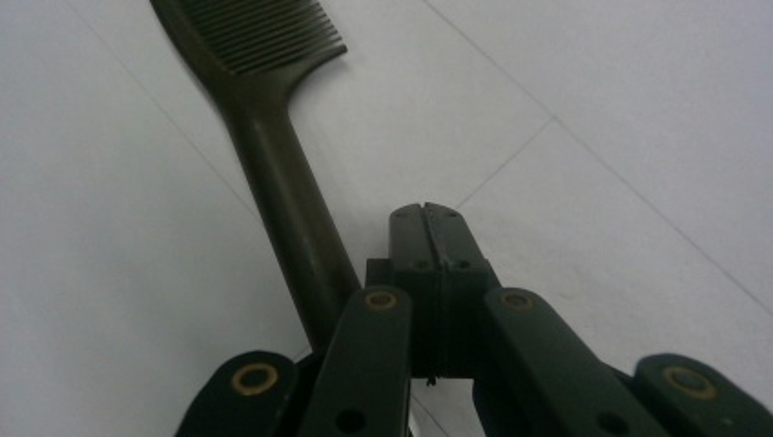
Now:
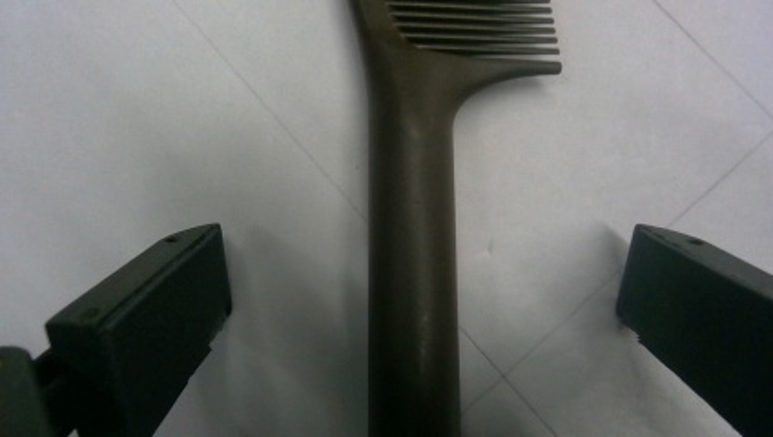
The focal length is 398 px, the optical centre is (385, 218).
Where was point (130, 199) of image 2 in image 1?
[75, 193]
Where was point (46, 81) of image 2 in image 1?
[20, 112]
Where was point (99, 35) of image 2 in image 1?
[59, 78]
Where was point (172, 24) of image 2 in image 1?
[110, 68]
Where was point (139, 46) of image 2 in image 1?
[87, 85]
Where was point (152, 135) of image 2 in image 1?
[93, 147]
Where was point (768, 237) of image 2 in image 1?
[547, 202]
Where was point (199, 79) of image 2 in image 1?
[128, 105]
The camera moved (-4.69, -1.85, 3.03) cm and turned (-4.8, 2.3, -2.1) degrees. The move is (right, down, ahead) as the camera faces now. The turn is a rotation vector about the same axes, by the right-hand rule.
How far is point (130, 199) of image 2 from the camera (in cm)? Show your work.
Match in image 1: (75, 193)
Lens distortion: small
Without the rotation = (75, 193) rotated by (4.8, -2.3, 2.1) degrees = (47, 146)
Shift in x = 47 - 130 = -83 px
Pixels from centre = 47 - 385 = -338 px
Depth = (focal length * move right - pixels from centre * move ahead) / shift = (398 * (-4.69) - (-338) * 3.03) / (-83) = (-1866.62 - (-1024.14)) / (-83) = -842.48 / (-83) = 10.2 cm
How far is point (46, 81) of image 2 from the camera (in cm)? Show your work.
Match in image 1: (20, 112)
Lens distortion: small
Without the rotation = (20, 112) rotated by (4.8, -2.3, 2.1) degrees = (-17, 56)
Shift in x = -17 - 46 = -63 px
Pixels from centre = -17 - 385 = -402 px
Depth = (focal length * move right - pixels from centre * move ahead) / shift = (398 * (-4.69) - (-402) * 3.03) / (-63) = (-1866.62 - (-1218.06)) / (-63) = -648.56 / (-63) = 10.3 cm
